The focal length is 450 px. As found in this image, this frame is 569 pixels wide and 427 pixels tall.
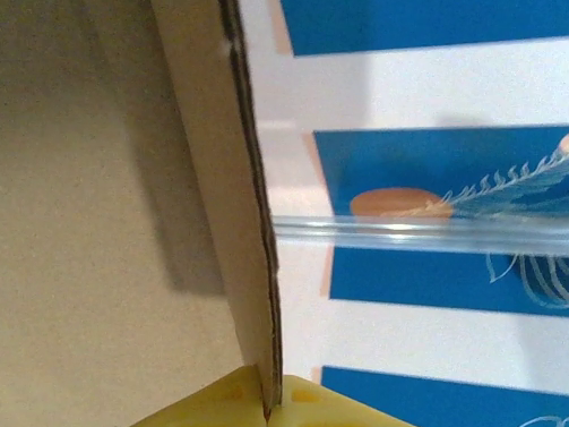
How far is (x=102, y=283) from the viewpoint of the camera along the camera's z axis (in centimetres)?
12.4

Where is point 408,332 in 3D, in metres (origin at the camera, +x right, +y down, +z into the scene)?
(0.199, 0.191, 0.715)

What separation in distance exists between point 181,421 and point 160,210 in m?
0.050

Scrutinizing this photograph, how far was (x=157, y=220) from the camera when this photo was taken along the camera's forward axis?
0.345 ft

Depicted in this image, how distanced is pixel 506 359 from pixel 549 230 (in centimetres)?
21.2

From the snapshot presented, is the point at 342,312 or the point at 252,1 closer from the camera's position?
the point at 252,1

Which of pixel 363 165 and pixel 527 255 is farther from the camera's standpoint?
pixel 527 255

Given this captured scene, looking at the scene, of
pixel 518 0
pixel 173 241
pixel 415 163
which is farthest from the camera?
pixel 415 163

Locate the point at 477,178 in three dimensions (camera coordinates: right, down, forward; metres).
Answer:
(0.263, -0.047, 0.619)

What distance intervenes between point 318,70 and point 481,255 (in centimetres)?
45.5

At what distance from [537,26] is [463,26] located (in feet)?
0.197

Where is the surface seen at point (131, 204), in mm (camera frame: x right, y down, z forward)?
(-36, -2, 104)

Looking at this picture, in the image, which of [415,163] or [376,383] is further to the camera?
[376,383]

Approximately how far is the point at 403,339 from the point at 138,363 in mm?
634

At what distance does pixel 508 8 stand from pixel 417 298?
472 mm

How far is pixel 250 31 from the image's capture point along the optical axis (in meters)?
0.430

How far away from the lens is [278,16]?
16.18 inches

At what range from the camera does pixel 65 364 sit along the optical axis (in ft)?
0.503

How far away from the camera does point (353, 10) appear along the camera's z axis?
0.398 meters

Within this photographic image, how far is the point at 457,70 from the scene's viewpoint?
0.448m

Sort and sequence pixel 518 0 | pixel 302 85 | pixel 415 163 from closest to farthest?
pixel 518 0
pixel 302 85
pixel 415 163

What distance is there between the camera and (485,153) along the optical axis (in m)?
0.563

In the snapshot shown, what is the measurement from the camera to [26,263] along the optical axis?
124mm
